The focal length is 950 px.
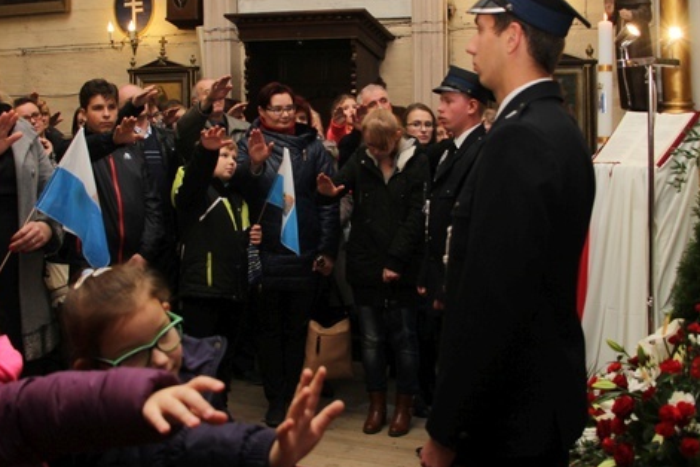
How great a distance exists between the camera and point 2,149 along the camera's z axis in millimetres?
3049

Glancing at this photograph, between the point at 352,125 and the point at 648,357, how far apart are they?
396 centimetres

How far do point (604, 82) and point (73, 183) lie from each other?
3.98 m

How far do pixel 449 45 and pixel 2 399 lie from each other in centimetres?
879

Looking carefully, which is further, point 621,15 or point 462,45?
point 462,45

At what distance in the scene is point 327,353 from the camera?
5403 millimetres

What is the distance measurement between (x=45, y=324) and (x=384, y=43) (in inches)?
272

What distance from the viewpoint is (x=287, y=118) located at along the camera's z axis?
5158mm

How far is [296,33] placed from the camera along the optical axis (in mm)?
9487

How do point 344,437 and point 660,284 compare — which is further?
point 660,284

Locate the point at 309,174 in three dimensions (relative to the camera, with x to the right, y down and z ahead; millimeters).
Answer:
(-220, -321, 5182)

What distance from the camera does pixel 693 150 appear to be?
5202mm

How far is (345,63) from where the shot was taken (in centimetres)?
1006

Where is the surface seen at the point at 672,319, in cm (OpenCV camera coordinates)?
(96, 25, 287)

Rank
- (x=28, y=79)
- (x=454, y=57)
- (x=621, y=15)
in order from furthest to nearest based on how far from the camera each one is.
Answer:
(x=28, y=79) > (x=454, y=57) > (x=621, y=15)

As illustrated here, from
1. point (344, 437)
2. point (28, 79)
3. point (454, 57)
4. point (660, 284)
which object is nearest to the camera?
point (344, 437)

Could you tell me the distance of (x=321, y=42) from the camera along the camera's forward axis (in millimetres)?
9924

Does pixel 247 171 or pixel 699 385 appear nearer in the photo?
pixel 699 385

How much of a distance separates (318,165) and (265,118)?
0.39 meters

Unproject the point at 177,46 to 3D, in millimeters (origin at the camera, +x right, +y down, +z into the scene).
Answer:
(-2015, -2178, 10976)

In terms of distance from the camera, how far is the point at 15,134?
3.13 m

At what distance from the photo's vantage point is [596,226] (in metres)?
6.13

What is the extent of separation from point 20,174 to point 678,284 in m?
2.33
